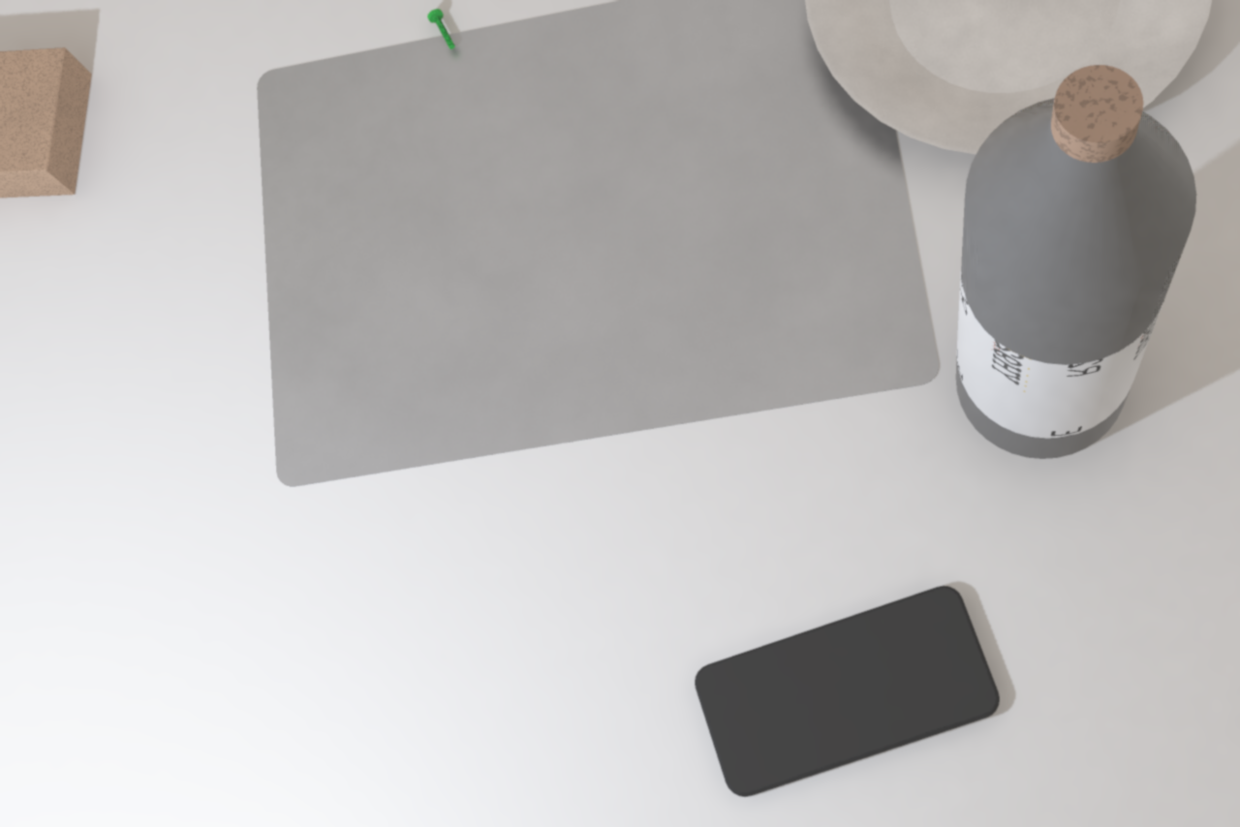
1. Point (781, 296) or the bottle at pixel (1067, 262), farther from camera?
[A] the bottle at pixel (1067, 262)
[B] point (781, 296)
B
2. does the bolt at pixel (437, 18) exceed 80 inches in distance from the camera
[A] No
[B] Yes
A
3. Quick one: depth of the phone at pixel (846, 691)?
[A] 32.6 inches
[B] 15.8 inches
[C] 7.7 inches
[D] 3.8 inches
A
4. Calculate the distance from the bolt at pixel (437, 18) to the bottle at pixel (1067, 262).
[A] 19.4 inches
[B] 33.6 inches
A
